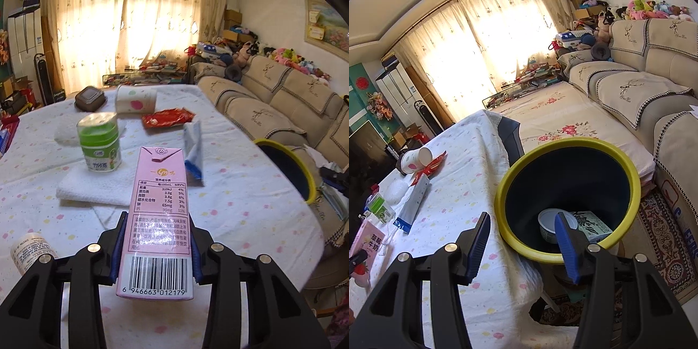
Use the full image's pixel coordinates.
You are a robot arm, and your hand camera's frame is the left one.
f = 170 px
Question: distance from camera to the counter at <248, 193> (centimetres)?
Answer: 20.9 cm.

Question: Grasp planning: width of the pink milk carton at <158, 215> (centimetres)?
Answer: 3.8 cm.

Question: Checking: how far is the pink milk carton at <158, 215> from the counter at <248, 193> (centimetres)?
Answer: 17.1 cm.

